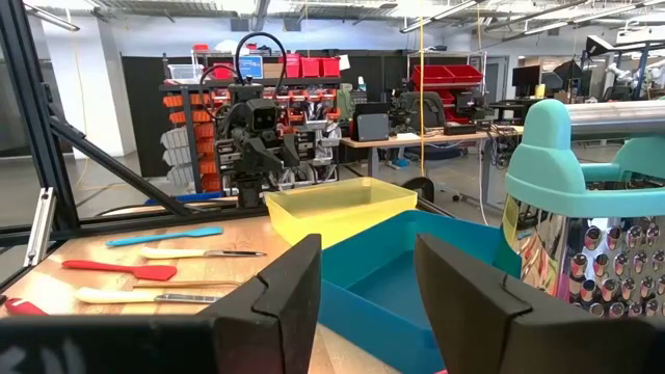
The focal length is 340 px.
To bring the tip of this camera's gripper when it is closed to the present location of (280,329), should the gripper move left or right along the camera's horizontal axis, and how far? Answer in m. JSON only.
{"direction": "left", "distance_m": 0.020}

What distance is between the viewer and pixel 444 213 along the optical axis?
26.05 inches

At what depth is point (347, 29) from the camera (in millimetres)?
4768

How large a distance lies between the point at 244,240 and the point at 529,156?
1.682 feet

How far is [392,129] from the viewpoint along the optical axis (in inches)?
105.97

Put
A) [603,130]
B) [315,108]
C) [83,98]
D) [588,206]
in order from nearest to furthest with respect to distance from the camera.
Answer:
[588,206]
[603,130]
[315,108]
[83,98]

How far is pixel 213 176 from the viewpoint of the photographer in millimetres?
2506

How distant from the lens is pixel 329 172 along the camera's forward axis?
2359mm

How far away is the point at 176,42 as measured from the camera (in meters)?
4.56

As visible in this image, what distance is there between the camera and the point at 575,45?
16.968 feet

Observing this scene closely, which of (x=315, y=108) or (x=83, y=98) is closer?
(x=315, y=108)

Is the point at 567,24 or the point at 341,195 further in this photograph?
the point at 567,24

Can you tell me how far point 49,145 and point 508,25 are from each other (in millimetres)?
5971

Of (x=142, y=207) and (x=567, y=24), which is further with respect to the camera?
(x=567, y=24)

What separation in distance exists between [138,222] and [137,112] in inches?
133.52

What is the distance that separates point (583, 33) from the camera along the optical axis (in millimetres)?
5144

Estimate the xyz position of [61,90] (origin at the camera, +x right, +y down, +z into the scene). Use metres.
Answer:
(-3.385, -1.212, 4.143)

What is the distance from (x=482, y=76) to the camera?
4554 mm

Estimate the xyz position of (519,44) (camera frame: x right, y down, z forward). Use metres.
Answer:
(2.841, -2.222, 5.146)

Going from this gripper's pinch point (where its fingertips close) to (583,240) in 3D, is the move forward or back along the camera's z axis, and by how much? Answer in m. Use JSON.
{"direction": "forward", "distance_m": 0.096}

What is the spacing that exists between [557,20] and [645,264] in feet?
20.38

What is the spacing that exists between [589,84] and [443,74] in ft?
7.85

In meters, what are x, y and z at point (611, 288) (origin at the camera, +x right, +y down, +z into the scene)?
(0.176, 0.063, 0.212)

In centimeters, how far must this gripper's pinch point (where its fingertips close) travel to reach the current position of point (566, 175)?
15.8

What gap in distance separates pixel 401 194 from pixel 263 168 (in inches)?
11.22

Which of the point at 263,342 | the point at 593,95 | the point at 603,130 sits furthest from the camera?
the point at 593,95

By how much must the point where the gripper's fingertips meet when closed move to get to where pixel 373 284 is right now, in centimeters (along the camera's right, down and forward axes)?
(4.3, 11.3, 35.3)
